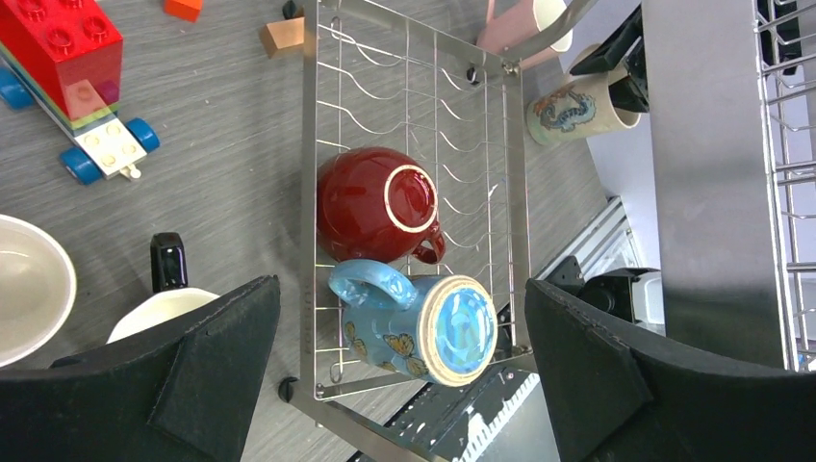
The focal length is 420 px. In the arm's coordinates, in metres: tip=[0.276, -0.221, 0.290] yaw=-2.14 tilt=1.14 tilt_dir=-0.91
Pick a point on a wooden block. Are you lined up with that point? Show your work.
Wooden block: at (281, 34)
Spot straight below the gripper: (221, 292)
Offset right in the image ≈ 0.029 m
Offset up in the image ≈ 0.246 m
Image right, in the arm's axes = (cos(yaw), sin(yaw)) = (cos(-2.14), sin(-2.14)) = (-0.539, -0.842)
Image up, in the arm's axes = (-sin(yaw), cos(yaw)) = (0.842, -0.539)
Move = offset right × image right + offset up × image up = 0.029 × (-0.539, -0.842) + 0.246 × (0.842, -0.539) = (0.192, -0.157) m
New position = tip + move = (0.276, -0.221) + (0.192, -0.157) = (0.468, -0.378) m
Distance to move = √(0.192² + (-0.157)²) = 0.248 m
Lined up (within 0.02 m)? 0.248 ≥ 0.02, so no
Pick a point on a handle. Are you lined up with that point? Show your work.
Handle: at (367, 283)
Spot straight below the gripper: (221, 292)
Offset right in the image ≈ 0.088 m
Offset up in the image ≈ 0.007 m
Image right, in the arm's axes = (cos(yaw), sin(yaw)) = (cos(-2.14), sin(-2.14)) = (-0.539, -0.842)
Image up, in the arm's axes = (-sin(yaw), cos(yaw)) = (0.842, -0.539)
Move = offset right × image right + offset up × image up = 0.088 × (-0.539, -0.842) + 0.007 × (0.842, -0.539) = (-0.042, -0.078) m
New position = tip + move = (0.276, -0.221) + (-0.042, -0.078) = (0.234, -0.299) m
Distance to move = √((-0.042)² + (-0.078)²) = 0.089 m
Lined up (within 0.02 m)? 0.089 ≥ 0.02, so no
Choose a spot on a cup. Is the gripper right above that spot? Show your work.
Cup: at (418, 321)
Spot straight below the gripper: (221, 292)
Offset right in the image ≈ 0.099 m
Offset up in the image ≈ -0.022 m
Image right, in the arm's axes = (cos(yaw), sin(yaw)) = (cos(-2.14), sin(-2.14)) = (-0.539, -0.842)
Image up, in the arm's axes = (-sin(yaw), cos(yaw)) = (0.842, -0.539)
Move = offset right × image right + offset up × image up = 0.099 × (-0.539, -0.842) + (-0.022) × (0.842, -0.539) = (-0.072, -0.072) m
New position = tip + move = (0.276, -0.221) + (-0.072, -0.072) = (0.204, -0.293) m
Distance to move = √((-0.072)² + (-0.072)²) = 0.102 m
Lined up (within 0.02 m)? 0.102 ≥ 0.02, so no
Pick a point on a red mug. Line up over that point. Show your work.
Red mug: at (378, 201)
Spot straight below the gripper: (221, 292)
Offset right in the image ≈ 0.083 m
Offset up in the image ≈ 0.069 m
Image right, in the arm's axes = (cos(yaw), sin(yaw)) = (cos(-2.14), sin(-2.14)) = (-0.539, -0.842)
Image up, in the arm's axes = (-sin(yaw), cos(yaw)) = (0.842, -0.539)
Move = offset right × image right + offset up × image up = 0.083 × (-0.539, -0.842) + 0.069 × (0.842, -0.539) = (0.013, -0.107) m
New position = tip + move = (0.276, -0.221) + (0.013, -0.107) = (0.289, -0.328) m
Distance to move = √(0.013² + (-0.107)²) = 0.108 m
Lined up before moving (within 0.02 m)? 0.108 ≥ 0.02, so no
